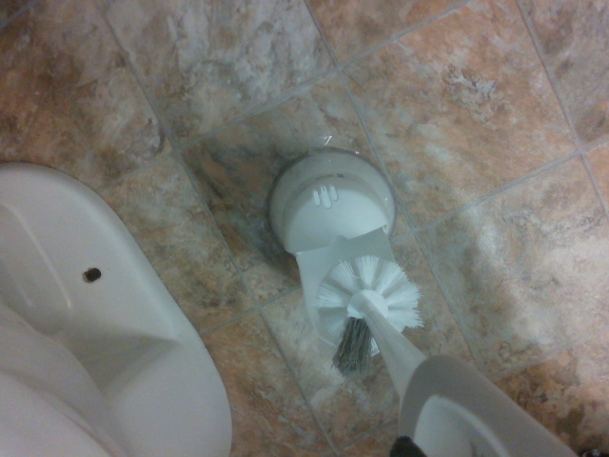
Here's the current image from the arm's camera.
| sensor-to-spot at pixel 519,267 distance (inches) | 25.2 |
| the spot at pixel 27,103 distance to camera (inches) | 24.4 |
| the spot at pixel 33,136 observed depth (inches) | 24.7 |
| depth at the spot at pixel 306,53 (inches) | 23.8 |
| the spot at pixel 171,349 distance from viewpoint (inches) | 24.7 |
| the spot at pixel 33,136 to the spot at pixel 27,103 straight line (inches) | 1.4 |
